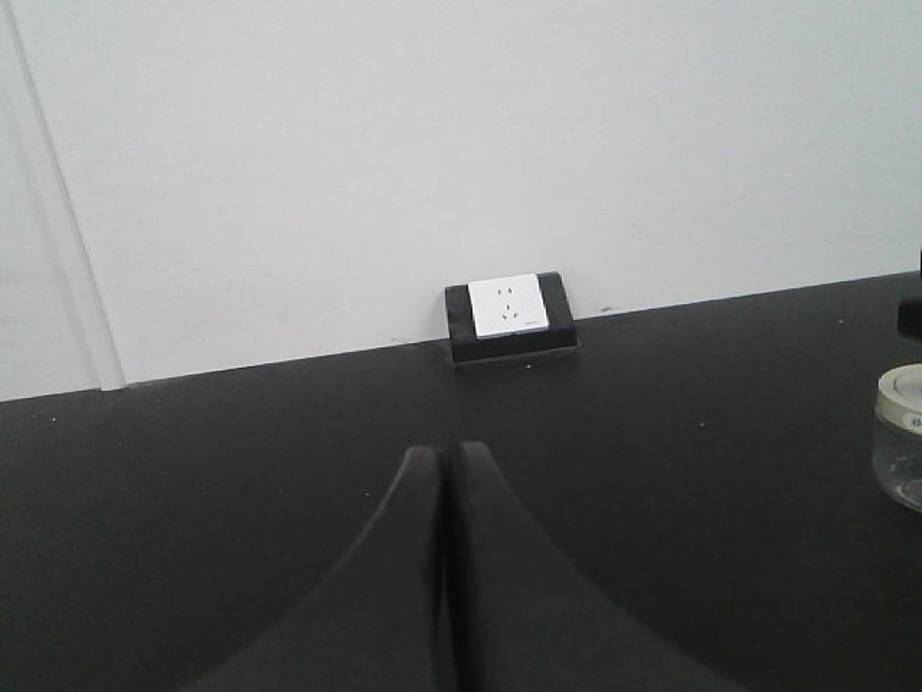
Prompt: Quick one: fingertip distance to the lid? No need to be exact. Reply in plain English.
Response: 436 mm, roughly.

